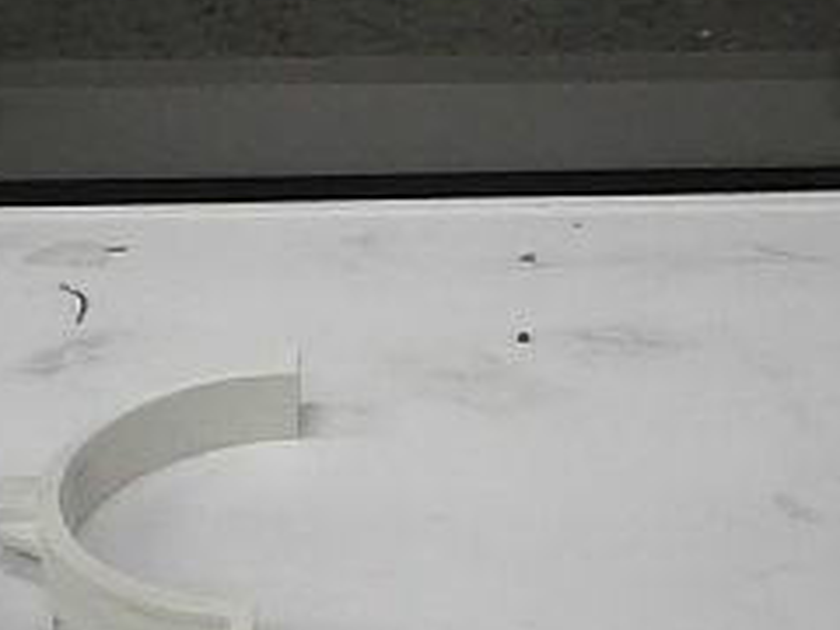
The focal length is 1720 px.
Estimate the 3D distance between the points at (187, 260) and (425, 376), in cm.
12.6
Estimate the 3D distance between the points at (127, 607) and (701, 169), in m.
0.351
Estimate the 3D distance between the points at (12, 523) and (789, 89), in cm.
35.9
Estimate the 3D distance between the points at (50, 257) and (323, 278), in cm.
10.1
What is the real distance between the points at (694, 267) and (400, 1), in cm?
14.4
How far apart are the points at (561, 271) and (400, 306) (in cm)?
6.3
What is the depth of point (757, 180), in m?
0.663
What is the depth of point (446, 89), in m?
0.656
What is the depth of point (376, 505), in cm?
46.0
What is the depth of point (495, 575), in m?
0.427
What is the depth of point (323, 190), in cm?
67.1
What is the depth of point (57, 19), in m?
0.624
